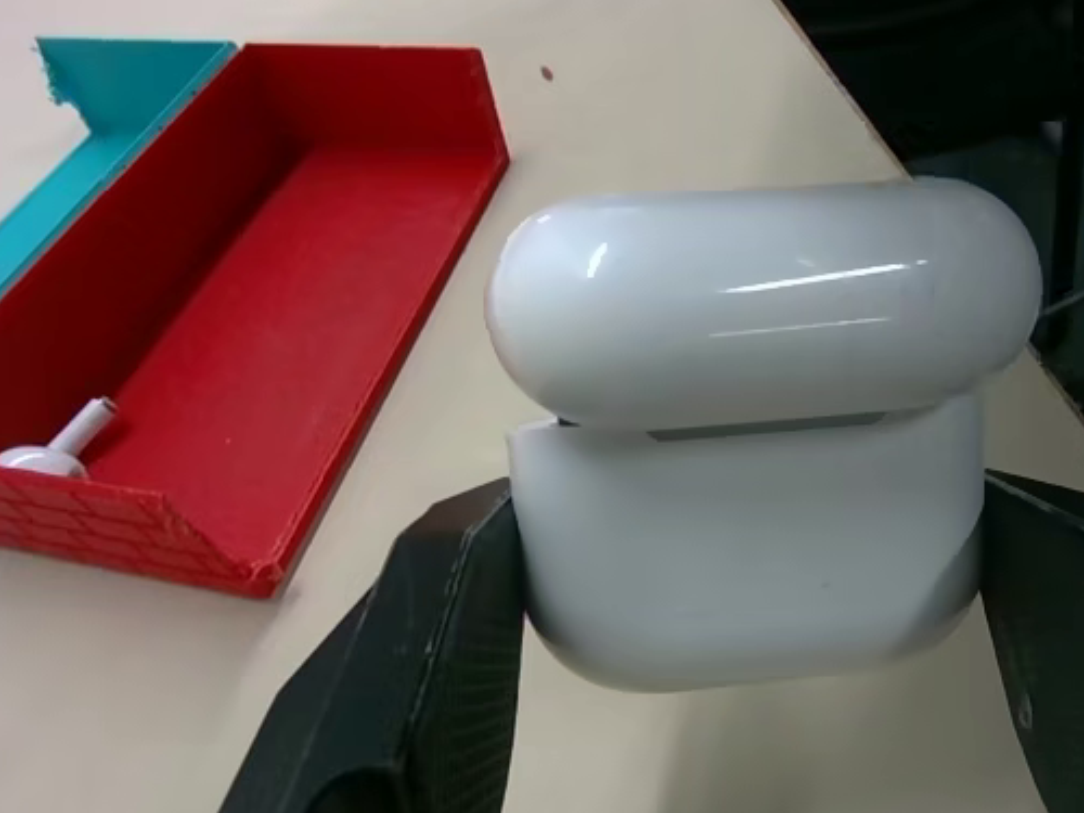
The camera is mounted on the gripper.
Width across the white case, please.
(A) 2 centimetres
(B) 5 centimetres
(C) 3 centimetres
(B)
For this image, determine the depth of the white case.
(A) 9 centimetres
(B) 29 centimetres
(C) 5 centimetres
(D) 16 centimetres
(A)
